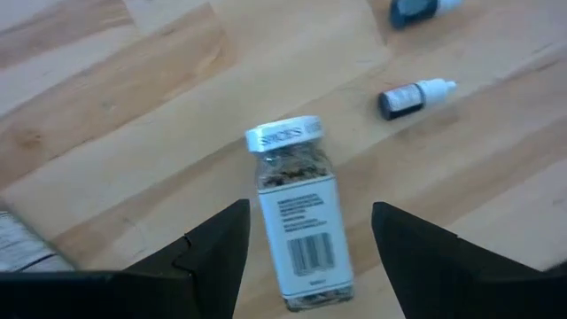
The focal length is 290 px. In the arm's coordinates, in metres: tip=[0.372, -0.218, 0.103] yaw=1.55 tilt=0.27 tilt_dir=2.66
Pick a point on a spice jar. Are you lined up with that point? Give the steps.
Spice jar: pixel (297, 221)
Going straight down, the gripper lands at: (295, 188)
Error right in the image ≈ 0.000 m
Error up in the image ≈ -0.018 m
Image right, in the arm's axes = (cos(yaw), sin(yaw)) = (cos(1.55), sin(1.55)) = (0.021, 1.000)
Image up, in the arm's axes = (-sin(yaw), cos(yaw)) = (-1.000, 0.021)
Move = error right * image right + error up * image up = 0.000 * (0.021, 1.000) + (-0.018) * (-1.000, 0.021) = (0.018, 0.000) m
New position = tip + move = (0.372, -0.218) + (0.018, 0.000) = (0.390, -0.218) m
Distance to move = sqrt(0.018^2 + 0.000^2) = 0.018 m
Lined up (within 0.02 m)? 0.018 < 0.02, so yes
